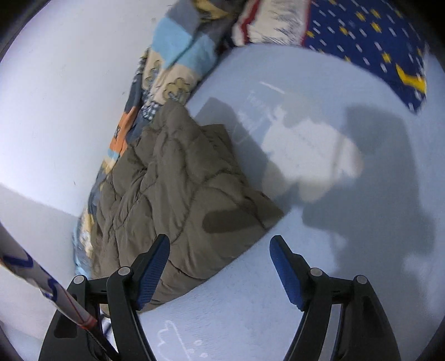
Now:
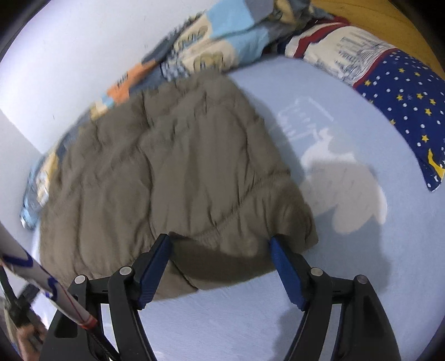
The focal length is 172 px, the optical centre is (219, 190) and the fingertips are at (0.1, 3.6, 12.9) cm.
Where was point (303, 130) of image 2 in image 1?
[259, 117]
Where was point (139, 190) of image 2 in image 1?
[146, 221]
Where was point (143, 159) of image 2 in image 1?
[143, 199]
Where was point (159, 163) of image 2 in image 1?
[153, 199]
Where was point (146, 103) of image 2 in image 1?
[136, 151]
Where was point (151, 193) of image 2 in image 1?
[153, 221]
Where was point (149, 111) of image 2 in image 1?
[140, 157]
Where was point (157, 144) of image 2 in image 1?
[149, 185]
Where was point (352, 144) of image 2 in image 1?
[309, 106]
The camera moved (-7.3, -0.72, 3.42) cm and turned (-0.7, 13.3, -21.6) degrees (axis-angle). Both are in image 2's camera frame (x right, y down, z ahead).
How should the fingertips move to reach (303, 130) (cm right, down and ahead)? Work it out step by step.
Match in image 1: (259, 117)
Lens distortion: too large to triangulate
Depth ≈ 20.6 cm
Right of the camera ≈ 11.6 cm
Down from the camera ≈ -8.4 cm
From the fingertips = (right, down, depth) - fingertips = (11.6, -8.4, 20.6) - (0.1, 3.6, 12.9) = (11.5, -12.0, 7.7) cm
Is that point where the fingertips would close? no
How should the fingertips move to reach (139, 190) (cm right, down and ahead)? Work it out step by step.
Match in image 1: (146, 221)
Lens distortion: small
Without the rotation = (146, 221) rotated by (0.7, -13.3, 21.6) degrees = (86, 182)
Disparity in x = 86 - 139 = -53 px
Pixels from centre = 86 - 219 = -133 px
Depth = (focal length · move right - pixels from centre · move ahead) / disparity = (172 · (-7.3) - (-133) · 3.42) / (-53) = (-1255.6 - (-454.86)) / (-53) = -800.74 / (-53) = 15.1 cm
Right of the camera ≈ -7.6 cm
Down from the camera ≈ 0.0 cm
From the fingertips = (right, down, depth) - fingertips = (-7.6, 0.0, 15.1) - (0.1, 3.6, 12.9) = (-7.7, -3.6, 2.2) cm
Is that point where the fingertips would close? no
